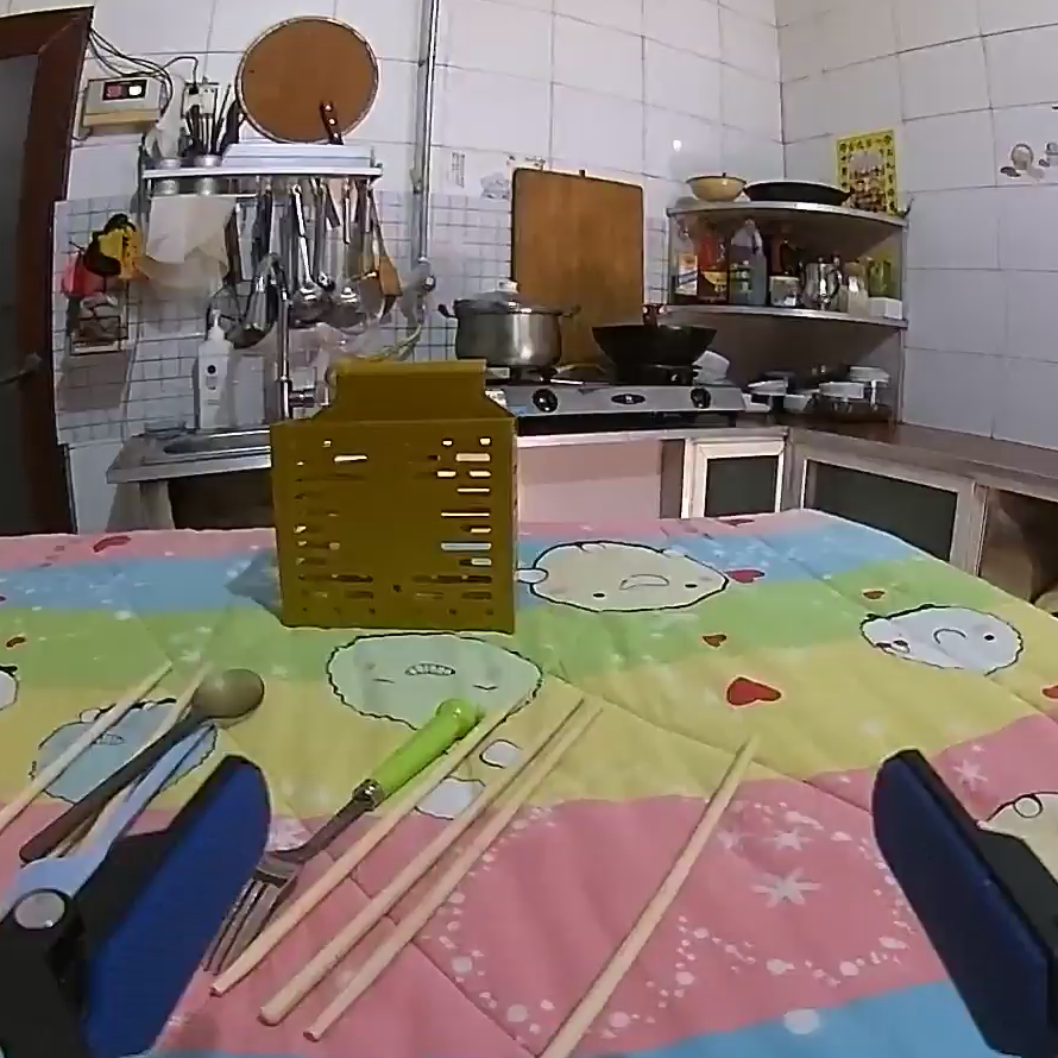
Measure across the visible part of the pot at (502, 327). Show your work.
True size ≈ 16.9 cm
Edges: (503, 366), (509, 291)
Size in the image = √((509 - 503)² + (366 - 291)²) = 75 px
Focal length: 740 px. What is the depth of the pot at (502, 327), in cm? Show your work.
Distance from the camera = focal length · true size / size in the image = 740 · 16.9 / 75 = 166.7 cm
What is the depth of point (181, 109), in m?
1.367
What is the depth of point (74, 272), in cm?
133.5
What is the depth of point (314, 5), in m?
1.462
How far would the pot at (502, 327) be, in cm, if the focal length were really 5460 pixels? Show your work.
Distance from the camera = focal length · true size / size in the image = 5460 · 16.9 / 75 = 1230.3 cm
